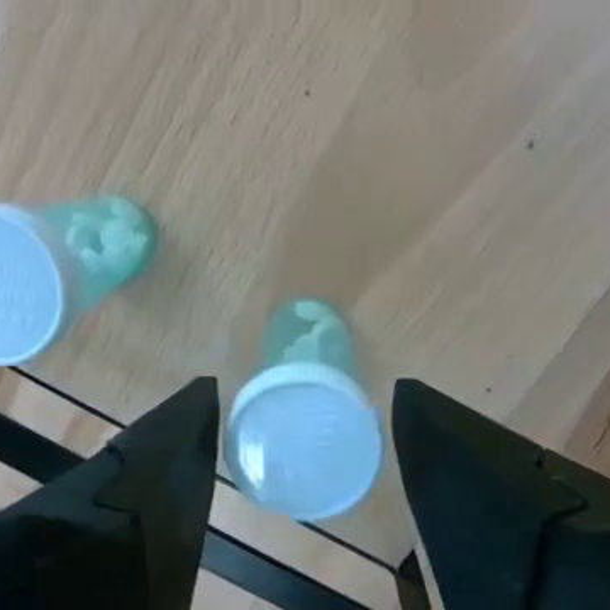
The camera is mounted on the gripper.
* **finger-to-upright green bottle gap (inches):** 0.7
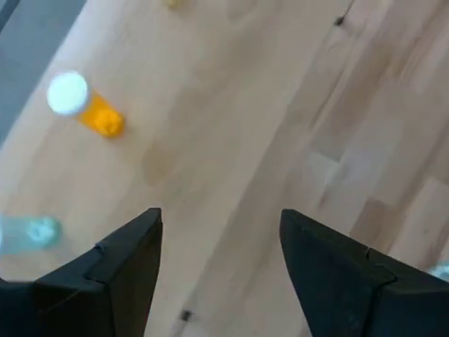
* **finger-to-green bottle at pixel column 2, row 233 gap (inches):** 5.5
